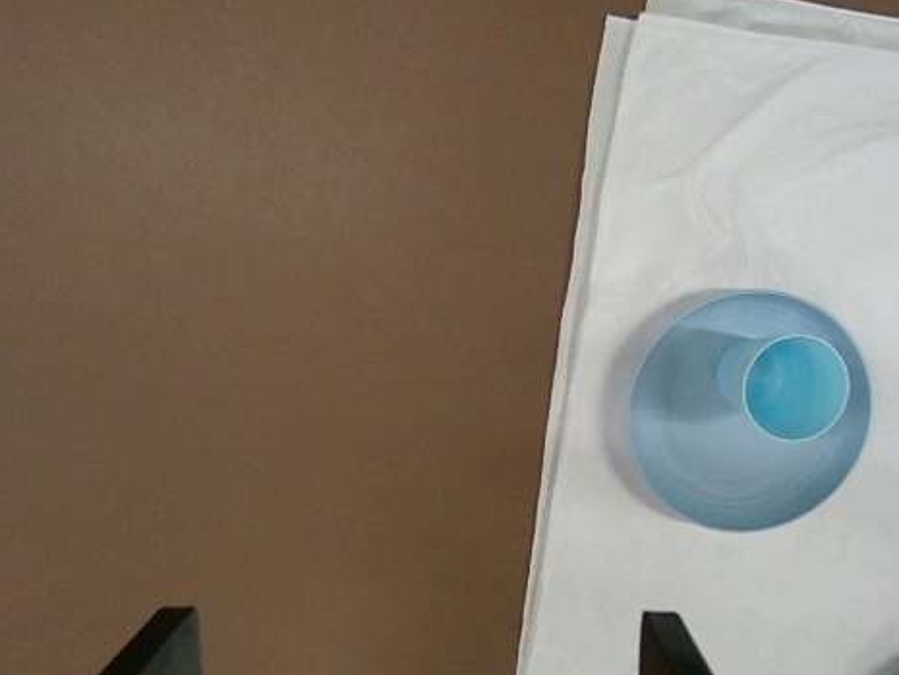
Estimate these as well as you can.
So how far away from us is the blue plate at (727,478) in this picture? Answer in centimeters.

Approximately 61.7 centimeters

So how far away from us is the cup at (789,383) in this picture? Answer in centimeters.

Approximately 57.2 centimeters

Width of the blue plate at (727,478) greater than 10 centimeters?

Yes

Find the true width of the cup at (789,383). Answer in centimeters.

Approximately 9.4 centimeters

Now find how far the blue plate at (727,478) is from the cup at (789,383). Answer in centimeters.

Approximately 9.6 centimeters

